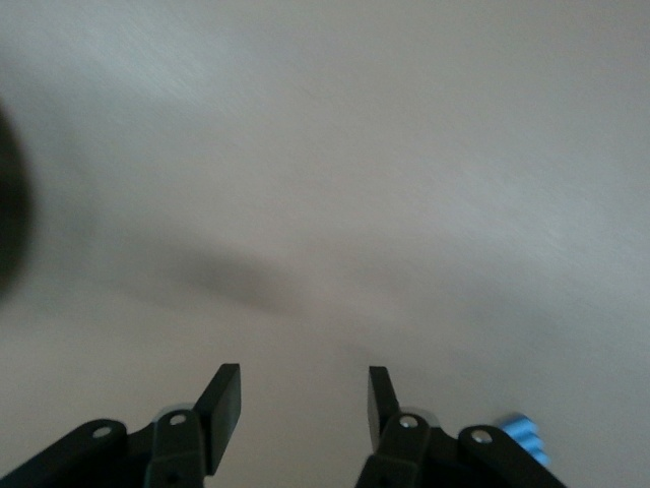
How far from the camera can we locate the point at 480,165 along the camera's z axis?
0.239m

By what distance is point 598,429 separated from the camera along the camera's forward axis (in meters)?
0.278

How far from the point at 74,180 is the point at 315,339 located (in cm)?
17.6

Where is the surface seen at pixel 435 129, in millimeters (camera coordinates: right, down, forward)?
(64, -71, 234)

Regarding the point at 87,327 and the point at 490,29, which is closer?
the point at 490,29

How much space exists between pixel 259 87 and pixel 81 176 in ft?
0.388

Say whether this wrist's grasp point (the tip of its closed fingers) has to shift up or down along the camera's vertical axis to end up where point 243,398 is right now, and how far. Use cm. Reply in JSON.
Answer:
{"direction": "down", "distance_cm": 3.8}

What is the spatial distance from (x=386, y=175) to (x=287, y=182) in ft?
0.196

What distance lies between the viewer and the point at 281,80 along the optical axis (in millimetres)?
226

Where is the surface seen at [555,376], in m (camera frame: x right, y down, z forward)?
(0.156, 0.088, 0.269)

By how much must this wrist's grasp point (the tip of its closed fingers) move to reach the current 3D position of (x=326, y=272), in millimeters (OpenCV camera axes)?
(9, -47, 85)

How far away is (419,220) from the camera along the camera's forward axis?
245mm

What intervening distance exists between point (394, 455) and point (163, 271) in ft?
0.632

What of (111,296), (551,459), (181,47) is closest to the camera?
(181,47)

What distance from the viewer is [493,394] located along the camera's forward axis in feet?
0.884

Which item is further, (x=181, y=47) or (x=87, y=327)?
(x=87, y=327)

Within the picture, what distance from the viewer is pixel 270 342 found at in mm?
257

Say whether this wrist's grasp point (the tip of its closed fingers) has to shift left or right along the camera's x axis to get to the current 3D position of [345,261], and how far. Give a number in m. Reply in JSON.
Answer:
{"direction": "right", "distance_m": 0.021}

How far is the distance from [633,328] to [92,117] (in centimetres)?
36.8

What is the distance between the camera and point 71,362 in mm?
255

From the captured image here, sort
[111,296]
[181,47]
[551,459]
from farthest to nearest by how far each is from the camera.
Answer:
1. [551,459]
2. [111,296]
3. [181,47]

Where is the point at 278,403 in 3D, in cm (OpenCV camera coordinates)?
(-3.3, 10.4, 26.5)

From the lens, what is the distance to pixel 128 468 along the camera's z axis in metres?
0.106

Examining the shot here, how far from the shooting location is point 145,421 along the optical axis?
264 millimetres

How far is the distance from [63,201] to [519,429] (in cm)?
32.8

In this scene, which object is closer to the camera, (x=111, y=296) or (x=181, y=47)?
(x=181, y=47)

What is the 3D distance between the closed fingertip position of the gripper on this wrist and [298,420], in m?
0.118
